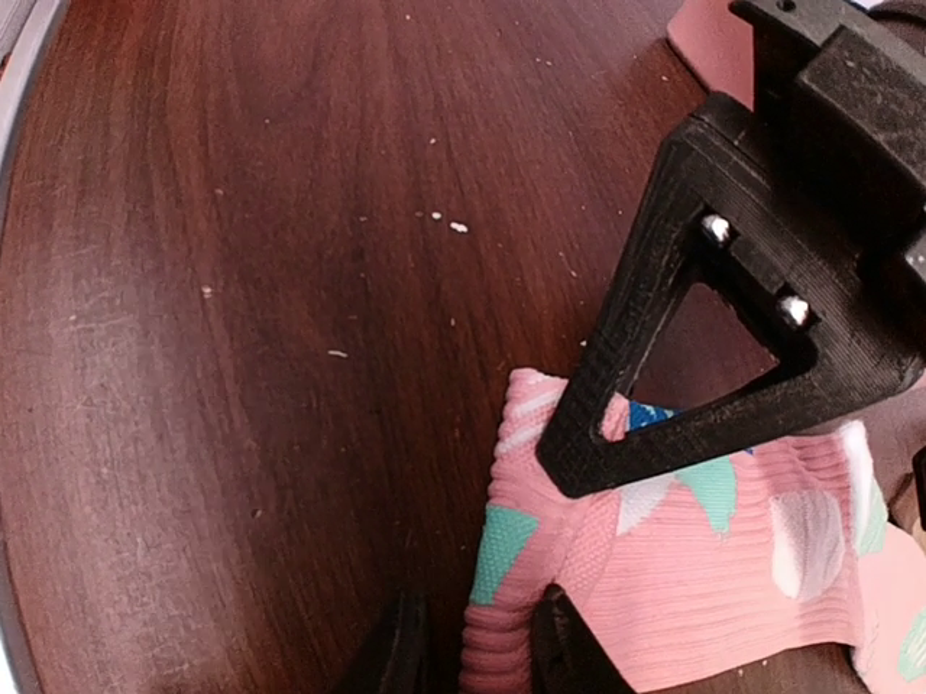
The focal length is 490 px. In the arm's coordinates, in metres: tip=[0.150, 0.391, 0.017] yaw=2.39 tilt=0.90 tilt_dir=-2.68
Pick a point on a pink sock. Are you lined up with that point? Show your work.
Pink sock: at (725, 563)
Spot straight below the gripper: (468, 604)
Error right in the image ≈ 0.082 m
Error up in the image ≈ 0.001 m
Image right, in the arm's axes = (cos(yaw), sin(yaw)) = (cos(2.39), sin(2.39)) = (-0.731, 0.683)
Image up, in the arm's axes = (-sin(yaw), cos(yaw)) = (-0.683, -0.731)
Move = error right · image right + error up · image up = 0.082 · (-0.731, 0.683) + 0.001 · (-0.683, -0.731) = (-0.061, 0.055) m
Target = tip + move = (0.150, 0.391) + (-0.061, 0.055) = (0.089, 0.446) m
Length of the move = √((-0.061)² + 0.055²) = 0.082 m
Lined up (within 0.02 m)? 0.082 ≥ 0.02, so no
